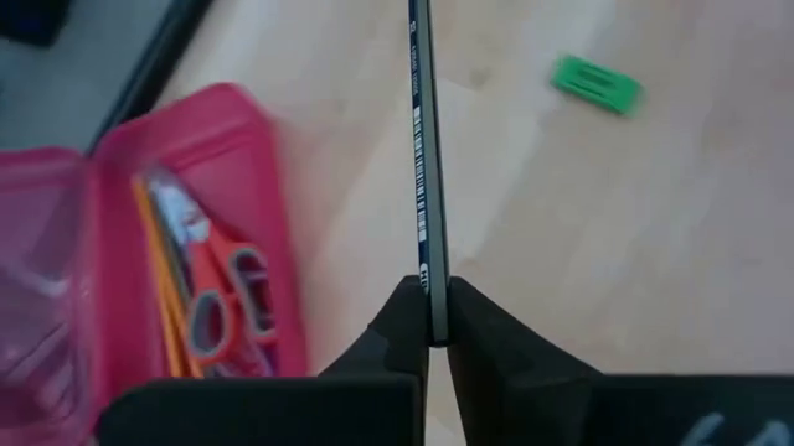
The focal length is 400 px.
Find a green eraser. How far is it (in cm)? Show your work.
Location: (586, 79)
Endpoints: (557, 67), (636, 100)
Apparent size = sqrt((636 - 557)^2 + (100 - 67)^2) = 86 px
Actual size ≈ 4.9 cm
Depth = focal length * actual size / apparent size = 400 * 4.9 / 86 = 22.8 cm
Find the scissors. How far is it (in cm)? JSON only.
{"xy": [230, 335], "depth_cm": 24.4}
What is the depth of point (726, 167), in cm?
21.2
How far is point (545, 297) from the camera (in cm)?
22.6
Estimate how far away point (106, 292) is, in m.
0.280
